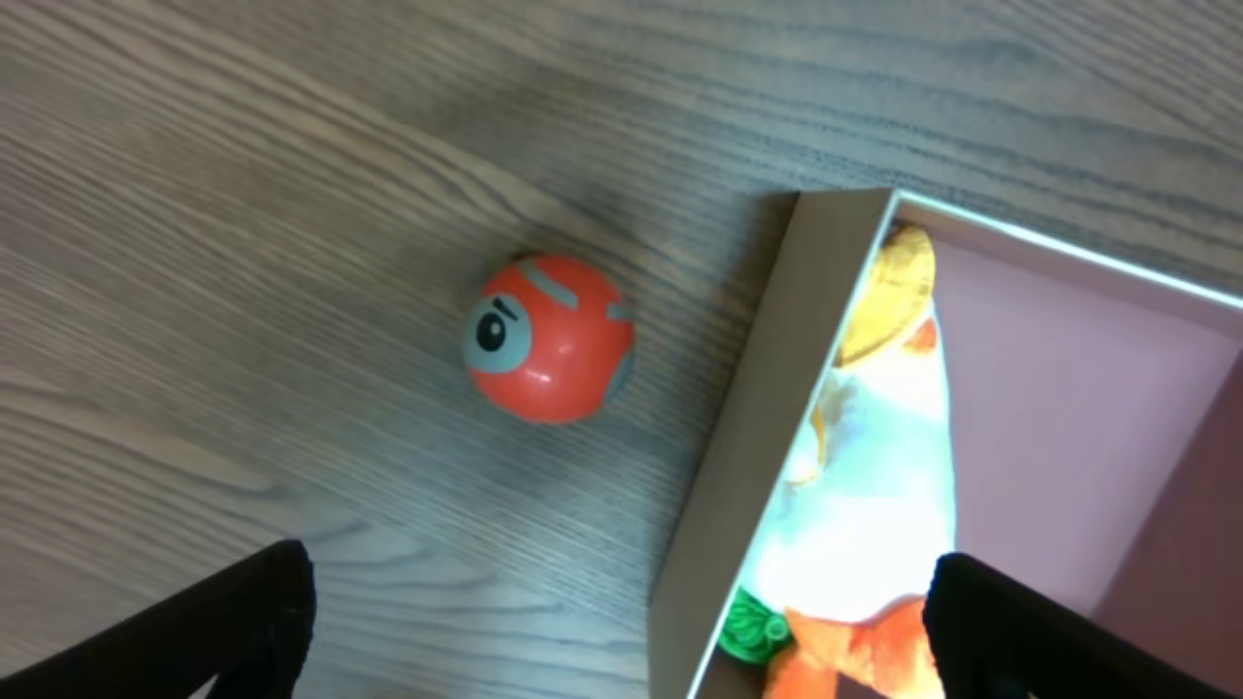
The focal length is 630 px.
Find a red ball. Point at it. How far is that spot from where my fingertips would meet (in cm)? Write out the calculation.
Where the fingertips would meet: at (617, 574), depth ≈ 9.5 cm
Red ball: at (550, 331), depth ≈ 19.6 cm
Ahead = object depth - fingertip depth = 19.6 - 9.5 = 10.1 cm
Right of the fingertips ≈ -2.2 cm
Down from the fingertips ≈ -4.0 cm
Total distance = √(ahead² + right² + down²) = √(10.1² + (-2.2)² + (-4.0)²) = 11.1 cm
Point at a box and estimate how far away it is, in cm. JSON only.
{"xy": [1094, 346], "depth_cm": 24.8}
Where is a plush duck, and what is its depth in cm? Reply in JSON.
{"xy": [851, 542], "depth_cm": 19.3}
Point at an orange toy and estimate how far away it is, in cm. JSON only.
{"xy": [878, 653], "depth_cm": 19.7}
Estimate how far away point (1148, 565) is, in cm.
26.3
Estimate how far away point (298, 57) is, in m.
0.231
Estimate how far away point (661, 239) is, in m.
0.244
